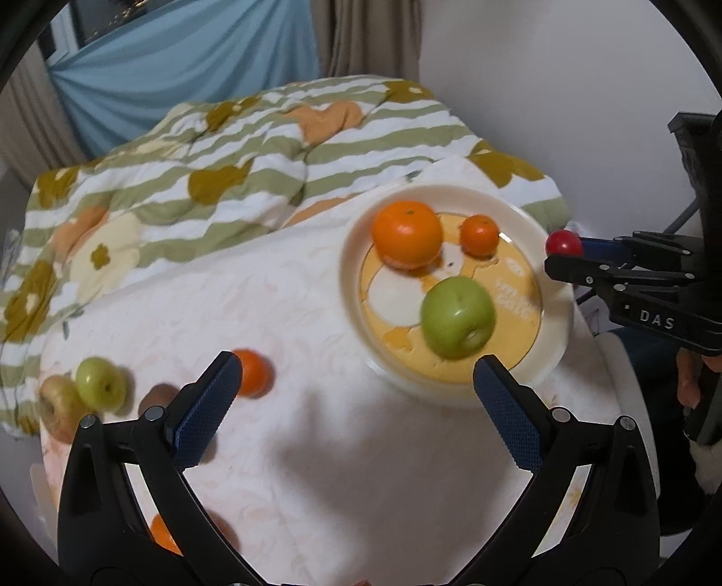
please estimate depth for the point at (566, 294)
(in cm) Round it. 18 centimeters.
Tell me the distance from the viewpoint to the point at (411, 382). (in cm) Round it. 16 centimeters.
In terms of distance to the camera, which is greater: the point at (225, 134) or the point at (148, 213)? The point at (225, 134).
